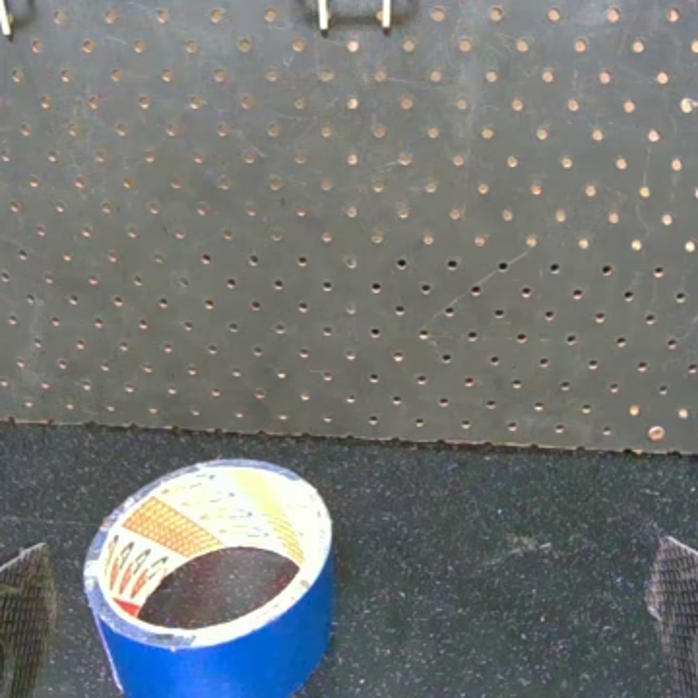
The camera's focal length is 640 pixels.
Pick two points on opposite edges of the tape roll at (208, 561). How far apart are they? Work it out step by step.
True size ≈ 9.0 cm
Opposite edges: (84, 578), (332, 578)
Apparent size = 332 - 84 = 248 px
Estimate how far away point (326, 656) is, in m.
0.248
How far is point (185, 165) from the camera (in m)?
0.318
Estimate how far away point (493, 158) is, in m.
0.300
